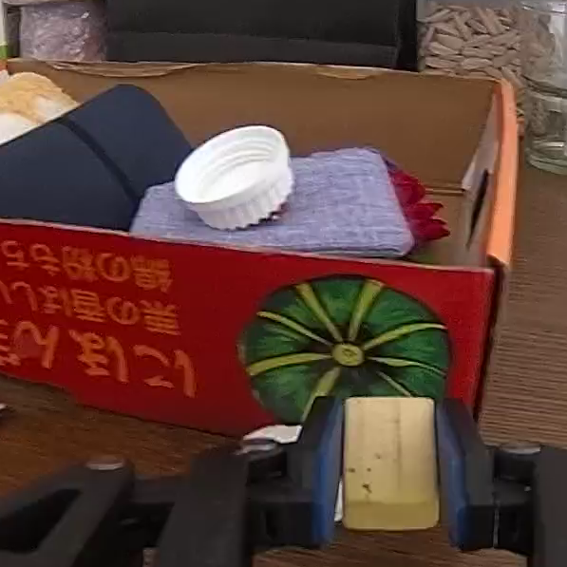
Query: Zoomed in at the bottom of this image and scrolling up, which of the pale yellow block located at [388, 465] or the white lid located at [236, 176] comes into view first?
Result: the pale yellow block
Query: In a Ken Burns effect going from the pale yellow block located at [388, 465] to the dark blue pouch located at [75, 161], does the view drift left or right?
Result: left
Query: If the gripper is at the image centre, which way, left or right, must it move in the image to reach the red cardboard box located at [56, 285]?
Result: left
